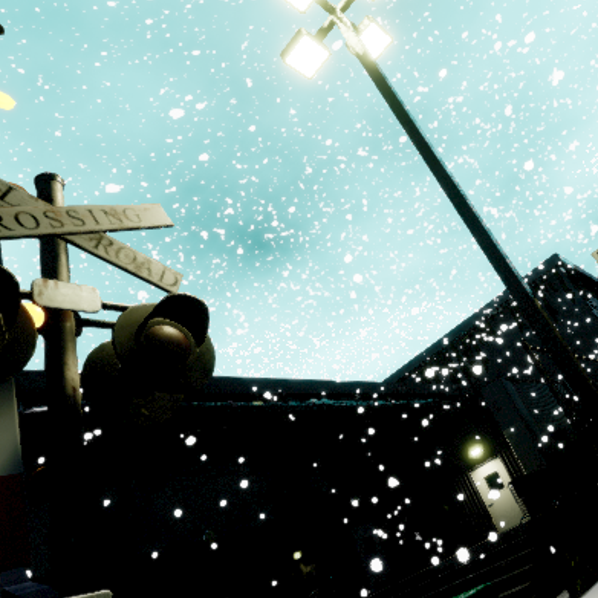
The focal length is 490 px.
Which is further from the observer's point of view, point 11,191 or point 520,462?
point 520,462

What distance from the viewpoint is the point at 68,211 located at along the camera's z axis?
4.05m

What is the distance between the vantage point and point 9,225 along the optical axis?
3.66 m

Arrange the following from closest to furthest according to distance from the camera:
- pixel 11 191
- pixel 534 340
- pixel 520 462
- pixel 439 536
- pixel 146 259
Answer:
1. pixel 11 191
2. pixel 146 259
3. pixel 520 462
4. pixel 439 536
5. pixel 534 340

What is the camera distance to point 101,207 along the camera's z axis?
14.1ft

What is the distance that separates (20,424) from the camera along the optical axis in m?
15.0

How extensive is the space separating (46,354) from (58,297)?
381 millimetres

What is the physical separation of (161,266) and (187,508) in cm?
1539

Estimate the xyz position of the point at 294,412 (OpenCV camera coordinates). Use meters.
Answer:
(0.01, 4.72, 21.06)

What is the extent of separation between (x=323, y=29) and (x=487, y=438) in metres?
16.7

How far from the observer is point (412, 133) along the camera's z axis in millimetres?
6685

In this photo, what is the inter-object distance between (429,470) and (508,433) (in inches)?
168

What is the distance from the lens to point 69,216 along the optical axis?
4029 millimetres

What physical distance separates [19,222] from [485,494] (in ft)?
65.5

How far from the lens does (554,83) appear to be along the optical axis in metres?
7.23

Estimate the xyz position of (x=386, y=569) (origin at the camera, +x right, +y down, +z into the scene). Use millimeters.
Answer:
(3849, 11368, 20758)

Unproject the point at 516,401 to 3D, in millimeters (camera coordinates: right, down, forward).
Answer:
(8853, 4122, 18801)

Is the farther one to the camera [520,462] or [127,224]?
[520,462]

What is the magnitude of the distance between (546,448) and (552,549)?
7.69 metres

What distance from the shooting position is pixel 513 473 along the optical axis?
18.3 metres

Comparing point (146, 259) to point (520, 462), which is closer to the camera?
point (146, 259)

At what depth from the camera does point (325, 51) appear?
8907mm

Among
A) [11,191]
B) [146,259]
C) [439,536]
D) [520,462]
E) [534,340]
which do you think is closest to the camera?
[11,191]
